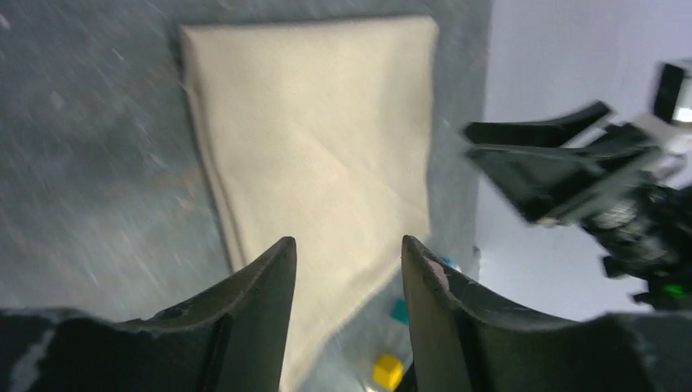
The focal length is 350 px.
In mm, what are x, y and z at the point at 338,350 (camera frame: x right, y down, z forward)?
(-13, 152, 347)

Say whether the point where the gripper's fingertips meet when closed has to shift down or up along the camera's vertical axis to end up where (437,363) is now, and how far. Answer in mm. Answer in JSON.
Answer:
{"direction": "down", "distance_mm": 20}

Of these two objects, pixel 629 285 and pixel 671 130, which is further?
pixel 629 285

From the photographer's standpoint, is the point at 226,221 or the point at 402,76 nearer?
the point at 226,221

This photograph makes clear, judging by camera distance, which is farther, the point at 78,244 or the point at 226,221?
the point at 226,221

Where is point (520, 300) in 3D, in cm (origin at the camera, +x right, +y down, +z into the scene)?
(35.5, 21.7, 74.0)

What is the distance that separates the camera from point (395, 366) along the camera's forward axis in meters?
0.424

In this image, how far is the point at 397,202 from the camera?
1.222 ft

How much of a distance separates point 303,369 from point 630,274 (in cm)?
30.2

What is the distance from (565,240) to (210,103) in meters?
0.630

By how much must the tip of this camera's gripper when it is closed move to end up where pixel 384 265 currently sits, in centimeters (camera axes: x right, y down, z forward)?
(3.7, 5.4, 22.9)

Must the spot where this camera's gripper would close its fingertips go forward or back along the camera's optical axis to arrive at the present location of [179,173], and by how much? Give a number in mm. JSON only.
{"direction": "forward", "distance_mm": 26}

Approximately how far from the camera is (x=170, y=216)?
176mm

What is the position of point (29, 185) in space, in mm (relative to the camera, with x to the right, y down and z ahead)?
(-119, -4, 129)

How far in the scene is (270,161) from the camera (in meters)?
0.220

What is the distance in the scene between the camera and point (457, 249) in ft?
1.961

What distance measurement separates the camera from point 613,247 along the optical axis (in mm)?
304

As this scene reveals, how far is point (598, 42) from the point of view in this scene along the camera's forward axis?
453 millimetres

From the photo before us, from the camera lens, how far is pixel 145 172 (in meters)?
0.162

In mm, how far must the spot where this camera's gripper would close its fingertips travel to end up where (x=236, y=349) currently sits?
84

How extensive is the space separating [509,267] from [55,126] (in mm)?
747

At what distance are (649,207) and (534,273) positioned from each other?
0.445 meters

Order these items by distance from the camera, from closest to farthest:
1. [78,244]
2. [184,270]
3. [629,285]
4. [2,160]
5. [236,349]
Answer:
[236,349] → [2,160] → [78,244] → [184,270] → [629,285]

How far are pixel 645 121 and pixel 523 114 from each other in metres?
0.287

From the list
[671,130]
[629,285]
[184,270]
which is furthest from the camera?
[629,285]

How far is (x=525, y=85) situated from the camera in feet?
1.734

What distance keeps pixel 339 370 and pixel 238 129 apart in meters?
0.274
